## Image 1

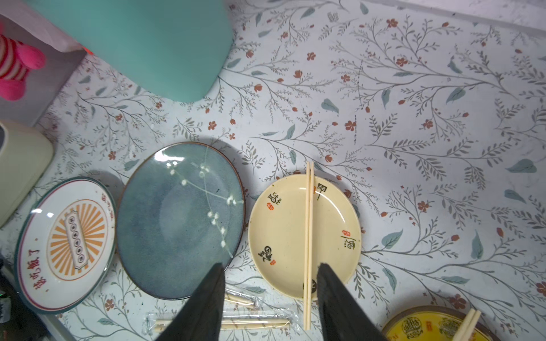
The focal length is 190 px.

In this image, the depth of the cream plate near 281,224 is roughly 28 cm.
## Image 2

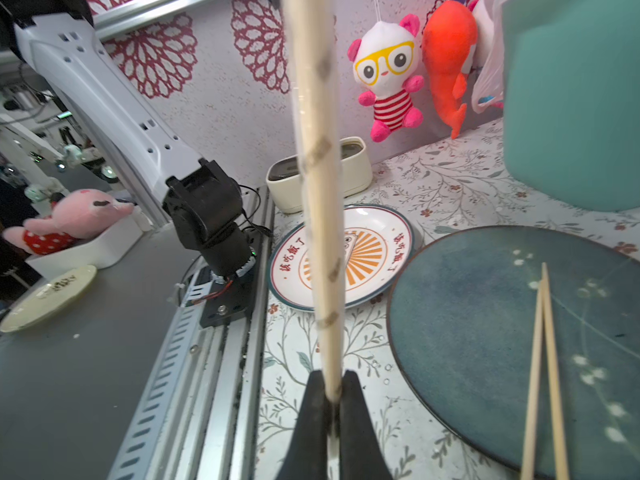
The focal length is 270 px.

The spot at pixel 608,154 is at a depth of 26 cm.
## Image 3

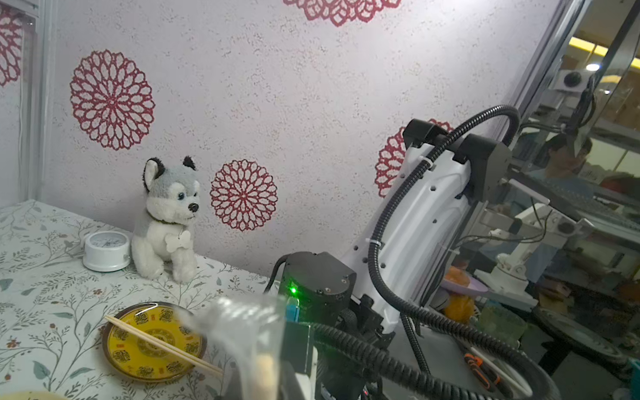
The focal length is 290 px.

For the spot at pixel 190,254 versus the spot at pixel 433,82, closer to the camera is the spot at pixel 190,254.
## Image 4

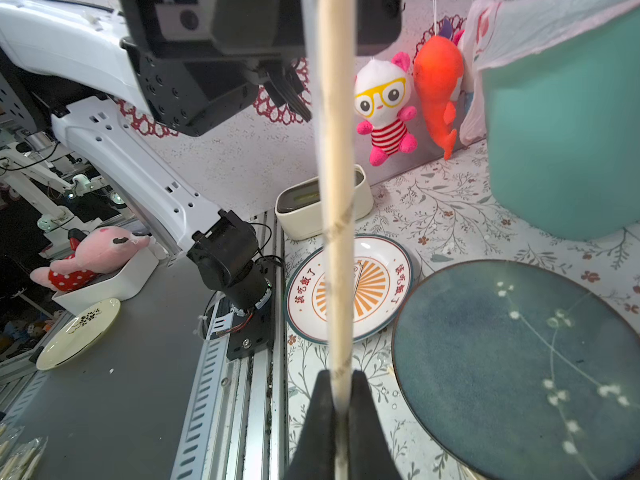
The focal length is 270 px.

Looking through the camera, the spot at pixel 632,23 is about 19 cm away.
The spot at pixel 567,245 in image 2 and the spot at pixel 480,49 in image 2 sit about 43 cm from each other.
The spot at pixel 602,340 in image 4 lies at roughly 23 cm from the camera.
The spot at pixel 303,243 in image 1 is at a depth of 27 cm.
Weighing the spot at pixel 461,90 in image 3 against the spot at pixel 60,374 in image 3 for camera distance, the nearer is the spot at pixel 60,374 in image 3.
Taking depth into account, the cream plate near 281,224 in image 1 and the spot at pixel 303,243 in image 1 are 4 cm apart.
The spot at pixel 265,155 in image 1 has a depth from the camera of 32 cm.
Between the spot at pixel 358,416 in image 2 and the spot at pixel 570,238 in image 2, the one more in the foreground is the spot at pixel 358,416 in image 2.
